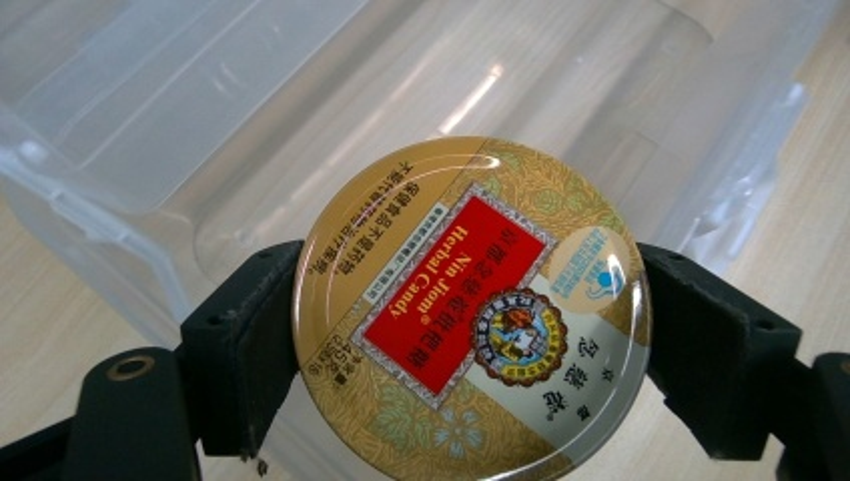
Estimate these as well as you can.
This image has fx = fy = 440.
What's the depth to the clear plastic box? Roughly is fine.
0.25 m

